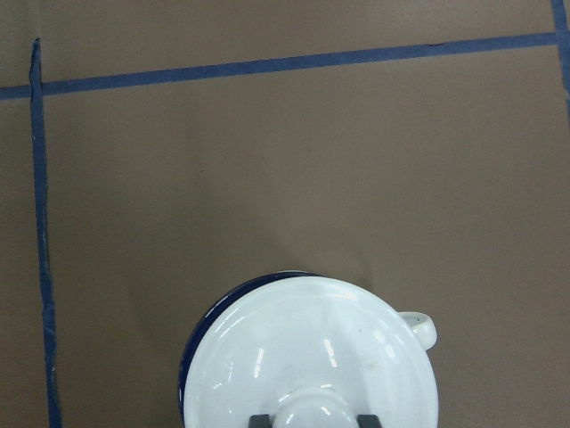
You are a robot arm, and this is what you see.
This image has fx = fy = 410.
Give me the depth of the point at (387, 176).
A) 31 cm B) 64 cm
A)
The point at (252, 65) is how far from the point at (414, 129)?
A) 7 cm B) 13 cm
B)
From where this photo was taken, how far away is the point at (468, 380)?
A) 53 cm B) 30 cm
B)
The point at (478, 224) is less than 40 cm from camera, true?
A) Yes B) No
A)
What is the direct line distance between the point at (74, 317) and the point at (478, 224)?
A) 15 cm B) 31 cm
B)
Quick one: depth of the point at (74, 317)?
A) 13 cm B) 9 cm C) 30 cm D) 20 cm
C)
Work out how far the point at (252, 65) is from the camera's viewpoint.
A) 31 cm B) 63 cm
A)
